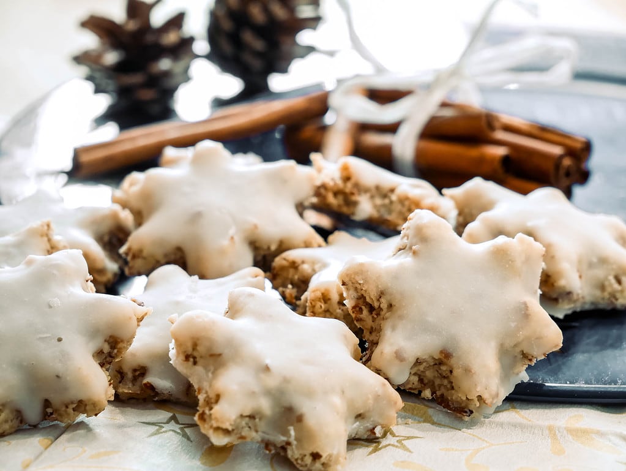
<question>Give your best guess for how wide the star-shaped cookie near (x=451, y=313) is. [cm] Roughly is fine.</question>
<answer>roughly 5 centimeters</answer>
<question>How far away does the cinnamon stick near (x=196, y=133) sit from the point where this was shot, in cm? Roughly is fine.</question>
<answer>roughly 33 centimeters</answer>
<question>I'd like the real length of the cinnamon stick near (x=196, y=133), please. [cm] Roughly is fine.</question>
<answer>roughly 8 centimeters</answer>
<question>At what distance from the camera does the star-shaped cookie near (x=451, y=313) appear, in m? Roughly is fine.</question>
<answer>roughly 0.23 meters</answer>
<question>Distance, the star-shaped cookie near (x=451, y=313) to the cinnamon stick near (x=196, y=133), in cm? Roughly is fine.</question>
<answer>roughly 13 centimeters</answer>
